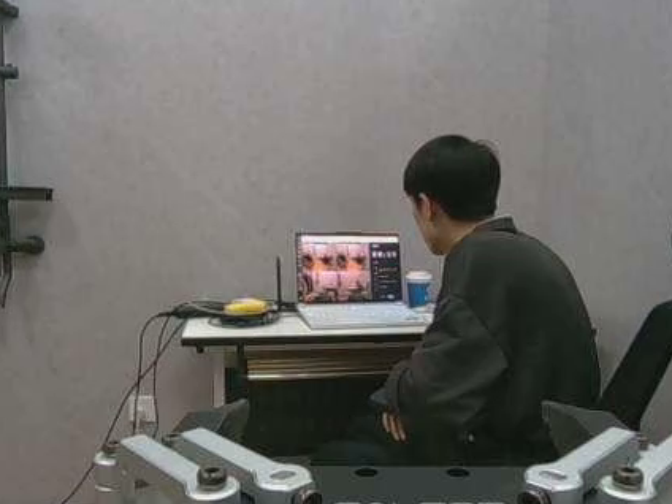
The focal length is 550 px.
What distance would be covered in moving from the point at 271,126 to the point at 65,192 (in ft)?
2.092

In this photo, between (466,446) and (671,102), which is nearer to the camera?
(466,446)

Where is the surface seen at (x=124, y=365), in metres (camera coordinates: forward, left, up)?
(1.733, 0.647, -0.349)

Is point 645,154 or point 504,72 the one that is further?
point 504,72

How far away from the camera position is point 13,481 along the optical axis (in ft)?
5.688

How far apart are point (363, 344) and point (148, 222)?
2.527 ft

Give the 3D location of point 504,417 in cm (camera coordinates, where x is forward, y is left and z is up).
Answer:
(93.6, -29.5, -28.8)

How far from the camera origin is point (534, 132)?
1.860 m

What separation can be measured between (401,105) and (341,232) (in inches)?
18.07

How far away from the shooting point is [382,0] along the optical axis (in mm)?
1739

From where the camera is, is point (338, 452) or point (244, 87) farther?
point (244, 87)

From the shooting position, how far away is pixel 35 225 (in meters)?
1.657

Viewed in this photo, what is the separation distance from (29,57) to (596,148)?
5.483 feet

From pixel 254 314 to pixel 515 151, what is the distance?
1.049 metres

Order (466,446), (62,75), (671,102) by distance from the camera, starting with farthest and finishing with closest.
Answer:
(62,75) > (671,102) > (466,446)

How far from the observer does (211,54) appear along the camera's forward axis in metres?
1.673

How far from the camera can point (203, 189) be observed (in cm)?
170.9

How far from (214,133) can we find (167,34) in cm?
32.0

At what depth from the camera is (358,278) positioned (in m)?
1.642

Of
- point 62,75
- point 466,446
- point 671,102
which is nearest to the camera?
point 466,446

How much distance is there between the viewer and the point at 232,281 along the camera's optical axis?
68.79 inches

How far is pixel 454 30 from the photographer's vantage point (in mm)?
1785

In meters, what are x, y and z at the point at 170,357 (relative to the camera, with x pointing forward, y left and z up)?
(1.746, 0.511, -0.328)
